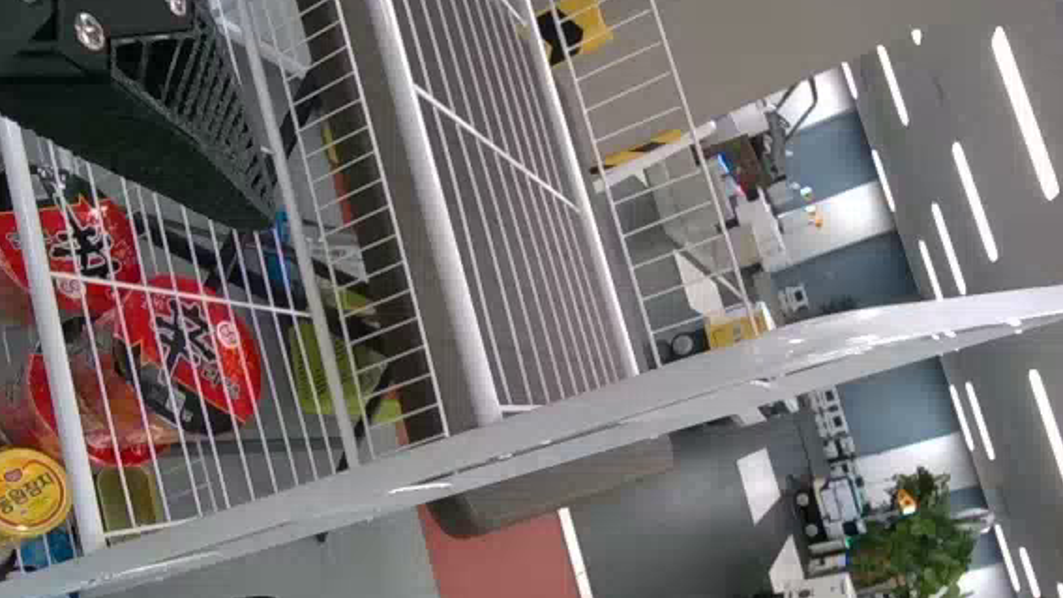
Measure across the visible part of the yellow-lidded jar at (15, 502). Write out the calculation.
Actual span ≈ 7.8 cm
Edge pixels: (15, 448), (15, 542)
Span in pixels = 542 - 448 = 94 px
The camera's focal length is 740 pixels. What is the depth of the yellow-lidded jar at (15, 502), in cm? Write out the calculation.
Depth = focal length × actual span / span in pixels = 740 × 7.8 / 94 = 61.4 cm
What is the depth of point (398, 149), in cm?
65.0
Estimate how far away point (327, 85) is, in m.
0.684
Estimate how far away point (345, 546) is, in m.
1.638
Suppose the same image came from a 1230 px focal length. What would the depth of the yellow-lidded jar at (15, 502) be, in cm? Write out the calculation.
Depth = focal length × actual span / span in pixels = 1230 × 7.8 / 94 = 102.1 cm
